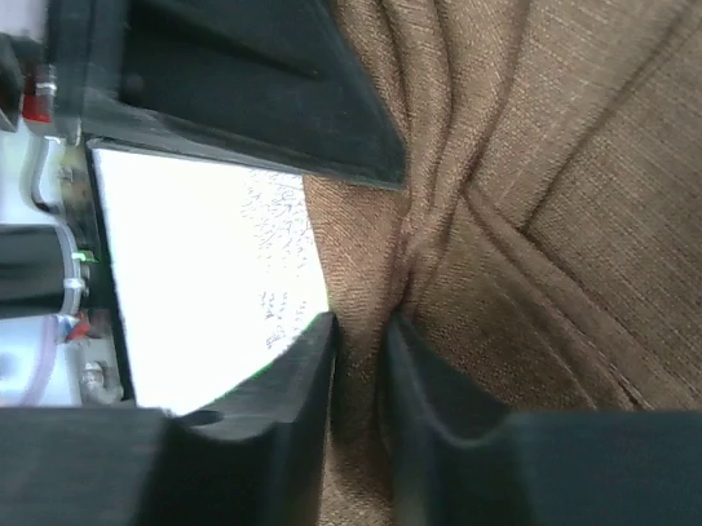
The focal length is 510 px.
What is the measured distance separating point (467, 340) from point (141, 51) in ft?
0.34

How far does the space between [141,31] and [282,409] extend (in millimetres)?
76

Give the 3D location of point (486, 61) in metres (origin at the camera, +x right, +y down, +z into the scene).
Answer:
(0.034, -0.050, 0.124)

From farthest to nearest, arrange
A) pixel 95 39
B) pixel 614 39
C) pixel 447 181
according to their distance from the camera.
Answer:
pixel 447 181, pixel 614 39, pixel 95 39

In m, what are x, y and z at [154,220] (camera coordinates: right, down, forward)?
(-0.106, -0.023, 0.278)

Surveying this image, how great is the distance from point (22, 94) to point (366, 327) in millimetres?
92

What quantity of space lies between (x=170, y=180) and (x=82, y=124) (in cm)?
17.9

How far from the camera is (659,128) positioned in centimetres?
10.2

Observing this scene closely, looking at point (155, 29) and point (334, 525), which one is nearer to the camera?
point (155, 29)

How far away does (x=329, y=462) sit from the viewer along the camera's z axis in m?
0.14

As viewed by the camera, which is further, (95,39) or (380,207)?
(380,207)

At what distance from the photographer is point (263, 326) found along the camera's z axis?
0.685 feet

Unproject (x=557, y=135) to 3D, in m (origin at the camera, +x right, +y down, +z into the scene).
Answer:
(0.048, -0.030, 0.116)

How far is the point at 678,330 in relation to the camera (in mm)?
100

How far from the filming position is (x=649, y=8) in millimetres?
102

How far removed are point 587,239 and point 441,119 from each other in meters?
0.05

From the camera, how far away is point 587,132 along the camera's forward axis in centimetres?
11.2

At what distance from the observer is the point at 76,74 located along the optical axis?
0.08 m

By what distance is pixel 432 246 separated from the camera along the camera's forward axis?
5.41 inches

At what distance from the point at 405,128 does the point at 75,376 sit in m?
0.36

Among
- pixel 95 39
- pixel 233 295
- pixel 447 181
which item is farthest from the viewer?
pixel 233 295

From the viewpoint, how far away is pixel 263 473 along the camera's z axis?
0.06 metres
